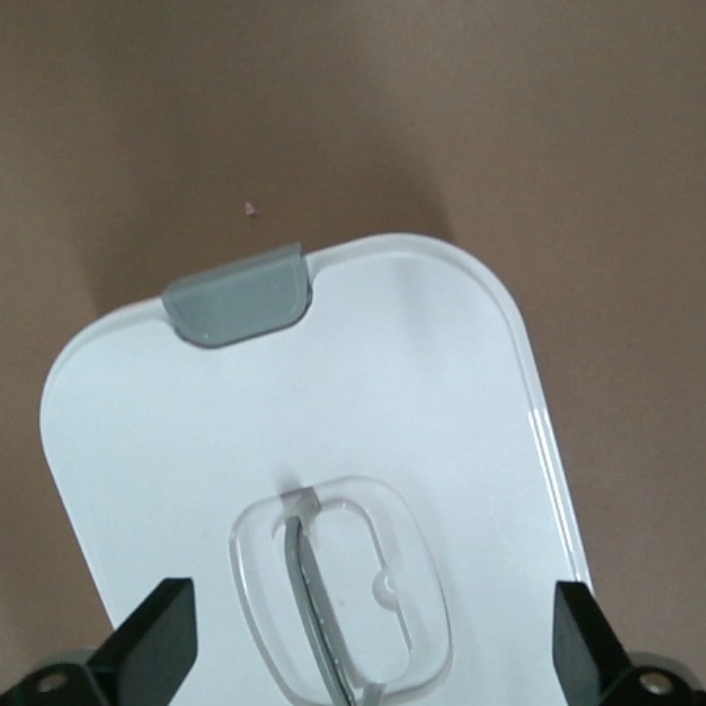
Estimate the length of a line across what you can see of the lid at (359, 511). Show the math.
Real span ≈ 23.3 cm
Edges: (97, 580), (557, 460)
Span in the image = √((557 - 97)² + (580 - 460)²) = 475 px
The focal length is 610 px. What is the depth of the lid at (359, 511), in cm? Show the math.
Distance = focal length · real span / span in the image = 610 · 23.3 / 475 = 29.9 cm
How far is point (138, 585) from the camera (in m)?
0.30
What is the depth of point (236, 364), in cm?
27.5
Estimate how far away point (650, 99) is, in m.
0.39
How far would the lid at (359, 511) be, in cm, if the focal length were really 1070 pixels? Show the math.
Distance = focal length · real span / span in the image = 1070 · 23.3 / 475 = 52.5 cm
